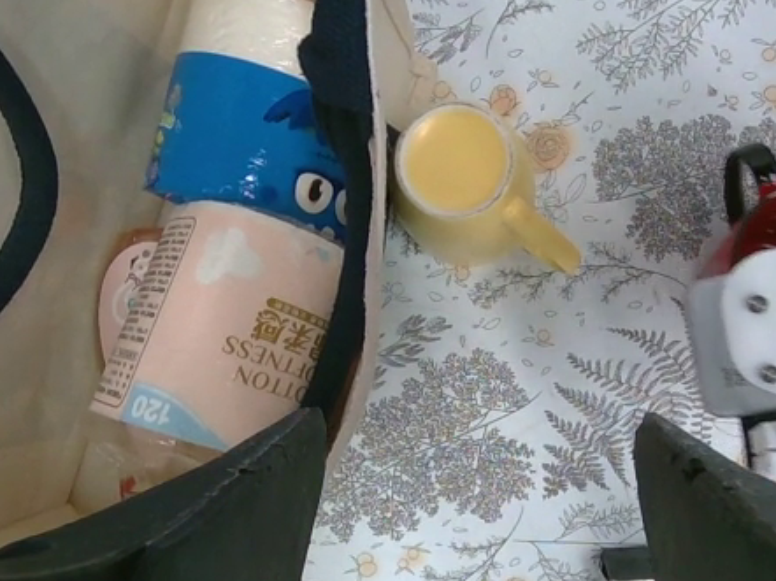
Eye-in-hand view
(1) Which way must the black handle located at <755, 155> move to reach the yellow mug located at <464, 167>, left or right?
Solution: left
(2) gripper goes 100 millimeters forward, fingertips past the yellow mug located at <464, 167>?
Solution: Nope
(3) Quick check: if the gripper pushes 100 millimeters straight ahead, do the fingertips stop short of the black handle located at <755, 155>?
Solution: Yep
